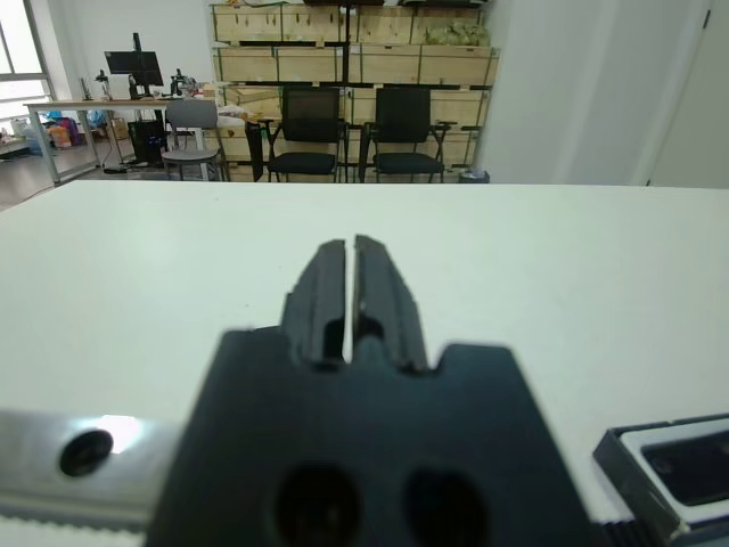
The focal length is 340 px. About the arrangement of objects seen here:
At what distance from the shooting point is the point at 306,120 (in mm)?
2465

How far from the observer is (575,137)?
2325 mm

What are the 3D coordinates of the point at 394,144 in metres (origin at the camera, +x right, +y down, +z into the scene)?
(0.384, -1.005, 2.576)

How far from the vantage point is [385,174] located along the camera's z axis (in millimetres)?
2477

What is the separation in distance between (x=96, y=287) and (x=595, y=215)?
0.631m

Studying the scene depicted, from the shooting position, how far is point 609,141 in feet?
7.443

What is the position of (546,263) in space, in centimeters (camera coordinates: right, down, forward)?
(21.3, -1.2, 35.6)

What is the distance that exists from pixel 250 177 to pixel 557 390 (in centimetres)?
282.4

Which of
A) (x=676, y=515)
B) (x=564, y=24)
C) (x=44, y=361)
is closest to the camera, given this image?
(x=676, y=515)

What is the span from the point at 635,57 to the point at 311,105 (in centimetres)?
210.9

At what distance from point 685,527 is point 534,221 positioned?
1.328 feet

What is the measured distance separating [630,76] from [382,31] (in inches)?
67.38

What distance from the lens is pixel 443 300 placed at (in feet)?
0.972

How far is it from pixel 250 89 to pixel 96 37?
1.933 m

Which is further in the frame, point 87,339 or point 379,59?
point 379,59

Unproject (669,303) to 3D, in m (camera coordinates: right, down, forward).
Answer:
(0.288, 0.025, 0.293)

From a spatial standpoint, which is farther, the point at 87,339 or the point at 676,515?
the point at 87,339

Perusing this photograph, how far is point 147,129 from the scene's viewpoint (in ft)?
10.019

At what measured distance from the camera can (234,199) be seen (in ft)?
1.795

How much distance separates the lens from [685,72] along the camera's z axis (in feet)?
6.515

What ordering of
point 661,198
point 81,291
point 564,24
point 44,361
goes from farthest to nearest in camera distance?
point 564,24 > point 661,198 > point 81,291 > point 44,361

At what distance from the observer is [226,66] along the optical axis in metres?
2.723

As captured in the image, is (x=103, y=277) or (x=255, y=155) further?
(x=255, y=155)
